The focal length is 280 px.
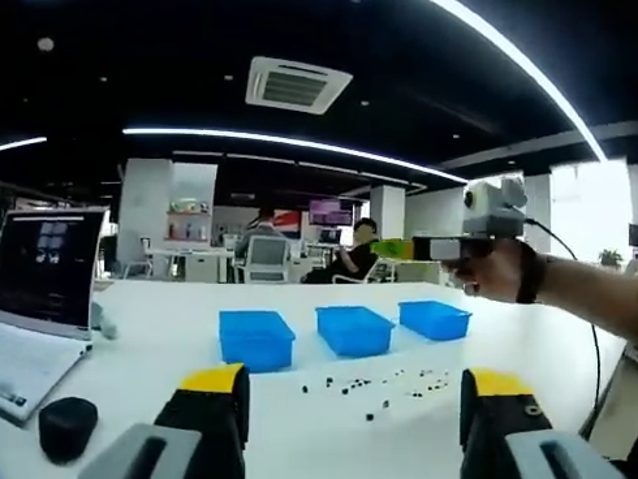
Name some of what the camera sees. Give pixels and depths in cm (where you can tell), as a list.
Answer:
- open laptop (35, 300)
- black mouse (69, 424)
- white table (302, 456): 19.9 cm

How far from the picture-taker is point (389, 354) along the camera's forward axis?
461mm

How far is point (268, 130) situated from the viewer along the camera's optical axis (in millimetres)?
3738

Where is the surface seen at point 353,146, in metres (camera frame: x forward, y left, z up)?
(4.246, -0.537, 1.509)

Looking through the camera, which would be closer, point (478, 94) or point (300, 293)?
point (300, 293)

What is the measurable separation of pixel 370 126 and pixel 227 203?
9.963 feet

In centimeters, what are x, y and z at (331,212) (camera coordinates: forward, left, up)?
(365.1, -16.3, 35.4)

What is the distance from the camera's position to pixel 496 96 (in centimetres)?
222.3

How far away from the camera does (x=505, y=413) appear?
56 mm

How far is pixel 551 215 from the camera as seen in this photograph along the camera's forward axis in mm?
3351

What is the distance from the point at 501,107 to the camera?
2.379 metres

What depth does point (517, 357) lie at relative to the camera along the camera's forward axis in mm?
387

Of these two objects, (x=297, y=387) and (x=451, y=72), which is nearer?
(x=297, y=387)

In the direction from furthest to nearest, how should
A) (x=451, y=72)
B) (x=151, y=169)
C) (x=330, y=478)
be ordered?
1. (x=151, y=169)
2. (x=451, y=72)
3. (x=330, y=478)

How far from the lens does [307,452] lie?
0.206 metres

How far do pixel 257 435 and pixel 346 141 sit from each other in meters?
4.198

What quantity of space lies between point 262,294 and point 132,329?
1.803 feet

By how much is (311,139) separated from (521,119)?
303.5cm
